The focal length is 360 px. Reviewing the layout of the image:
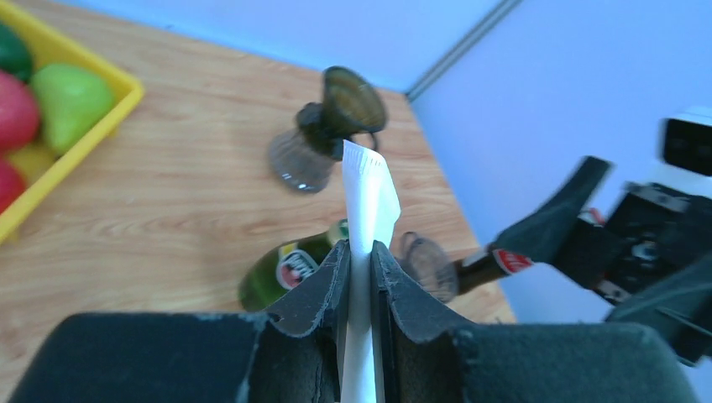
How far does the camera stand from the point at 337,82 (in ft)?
1.61

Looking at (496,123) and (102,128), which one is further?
(496,123)

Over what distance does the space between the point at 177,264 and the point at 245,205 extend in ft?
0.40

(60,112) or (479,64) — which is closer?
(60,112)

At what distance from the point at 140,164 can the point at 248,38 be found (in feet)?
1.15

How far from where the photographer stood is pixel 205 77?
56.0 cm

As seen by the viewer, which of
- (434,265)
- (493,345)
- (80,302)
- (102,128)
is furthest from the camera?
(434,265)

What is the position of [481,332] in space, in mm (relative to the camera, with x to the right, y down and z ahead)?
(11, 11, 32)

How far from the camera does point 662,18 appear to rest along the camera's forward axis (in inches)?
25.57

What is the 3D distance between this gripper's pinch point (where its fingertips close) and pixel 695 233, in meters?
0.25

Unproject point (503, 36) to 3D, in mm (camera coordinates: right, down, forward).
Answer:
(331, -396, 848)

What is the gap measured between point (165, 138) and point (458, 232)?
0.59m

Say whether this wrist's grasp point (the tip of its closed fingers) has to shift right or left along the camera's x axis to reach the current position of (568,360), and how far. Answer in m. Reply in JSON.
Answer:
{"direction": "right", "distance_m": 0.019}

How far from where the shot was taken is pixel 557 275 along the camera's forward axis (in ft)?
2.60

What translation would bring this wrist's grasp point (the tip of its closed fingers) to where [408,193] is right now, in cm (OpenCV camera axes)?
(9.7, -4.1, 60.6)

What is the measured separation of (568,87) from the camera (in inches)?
29.93

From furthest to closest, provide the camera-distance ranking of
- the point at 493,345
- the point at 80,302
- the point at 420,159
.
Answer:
the point at 420,159, the point at 80,302, the point at 493,345

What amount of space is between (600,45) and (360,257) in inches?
32.53

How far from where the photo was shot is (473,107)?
0.91 m

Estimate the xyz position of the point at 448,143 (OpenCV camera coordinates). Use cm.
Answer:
(22.9, -16.4, 96.5)

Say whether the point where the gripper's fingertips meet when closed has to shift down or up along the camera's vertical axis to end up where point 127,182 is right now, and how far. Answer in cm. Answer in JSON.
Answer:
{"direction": "up", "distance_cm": 4.3}

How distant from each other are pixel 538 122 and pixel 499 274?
39.1cm

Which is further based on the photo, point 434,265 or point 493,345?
point 434,265

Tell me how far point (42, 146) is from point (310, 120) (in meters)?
0.29

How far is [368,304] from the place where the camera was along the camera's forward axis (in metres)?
0.12

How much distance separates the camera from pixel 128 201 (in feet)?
1.31

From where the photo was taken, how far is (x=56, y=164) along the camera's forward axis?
1.034 feet
